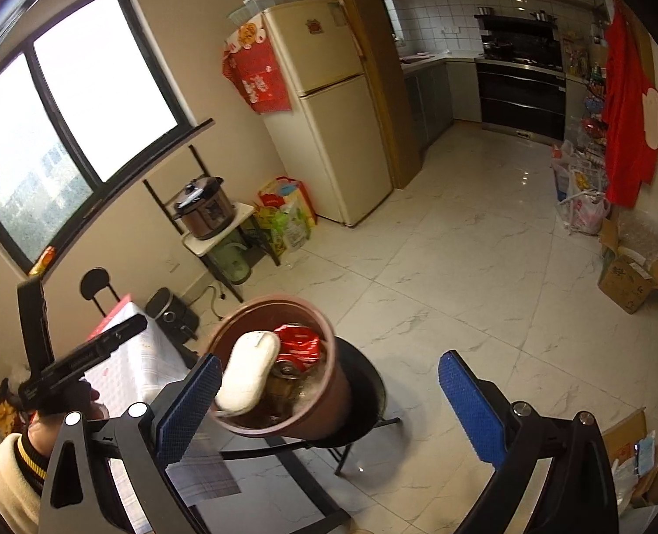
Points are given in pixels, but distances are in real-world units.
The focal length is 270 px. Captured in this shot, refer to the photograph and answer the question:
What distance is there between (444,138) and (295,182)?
5.100 feet

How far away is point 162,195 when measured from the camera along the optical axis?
129.2 cm

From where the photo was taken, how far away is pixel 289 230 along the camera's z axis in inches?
62.40

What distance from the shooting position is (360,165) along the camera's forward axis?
1.476 m

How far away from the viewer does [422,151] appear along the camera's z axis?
2085 mm

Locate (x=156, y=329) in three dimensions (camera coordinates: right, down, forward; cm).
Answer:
(-43.1, 15.2, 55.9)

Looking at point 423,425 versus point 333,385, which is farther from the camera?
point 423,425

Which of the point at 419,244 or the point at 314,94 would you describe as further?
the point at 419,244

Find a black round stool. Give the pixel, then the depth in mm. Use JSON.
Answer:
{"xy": [369, 392], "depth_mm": 553}

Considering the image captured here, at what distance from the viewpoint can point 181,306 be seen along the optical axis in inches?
54.58

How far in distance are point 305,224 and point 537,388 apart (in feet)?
5.055

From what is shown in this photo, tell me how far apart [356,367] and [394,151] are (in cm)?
143.4

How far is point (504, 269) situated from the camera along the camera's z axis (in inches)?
43.99

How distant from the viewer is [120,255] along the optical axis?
47.48 inches

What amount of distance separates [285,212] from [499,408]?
1.538 m

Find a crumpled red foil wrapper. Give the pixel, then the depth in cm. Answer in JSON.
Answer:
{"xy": [301, 342], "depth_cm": 46.2}

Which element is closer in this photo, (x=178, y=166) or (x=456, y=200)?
(x=178, y=166)

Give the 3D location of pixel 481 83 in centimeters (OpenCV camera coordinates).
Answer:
(146.2, -178.5, 181.9)

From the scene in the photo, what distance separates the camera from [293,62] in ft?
3.088
